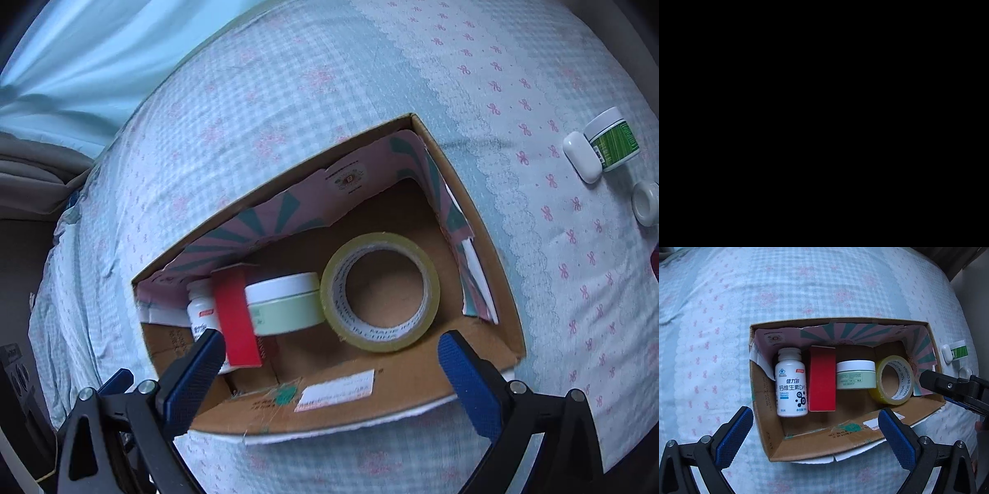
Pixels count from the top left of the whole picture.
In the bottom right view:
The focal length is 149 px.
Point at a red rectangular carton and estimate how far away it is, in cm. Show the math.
Location: (822, 378)
Opposite edges: (821, 346), (821, 411)
Span in pixels = 411 − 346 = 65 px
Real span ≈ 10.0 cm
Distance = focal length × real span / span in pixels = 149 × 10.0 / 65 = 22.9 cm
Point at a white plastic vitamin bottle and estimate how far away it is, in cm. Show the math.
Location: (792, 385)
Opposite edges: (789, 347), (792, 417)
Span in pixels = √((792 − 789)² + (417 − 347)²) = 70 px
Real span ≈ 10.4 cm
Distance = focal length × real span / span in pixels = 149 × 10.4 / 70 = 22.1 cm
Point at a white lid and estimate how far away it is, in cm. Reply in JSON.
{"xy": [855, 365], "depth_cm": 21.4}
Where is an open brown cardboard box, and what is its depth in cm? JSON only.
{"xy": [777, 445], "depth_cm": 17.5}
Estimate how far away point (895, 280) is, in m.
0.342
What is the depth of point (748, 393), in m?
0.240
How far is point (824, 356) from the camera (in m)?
0.231
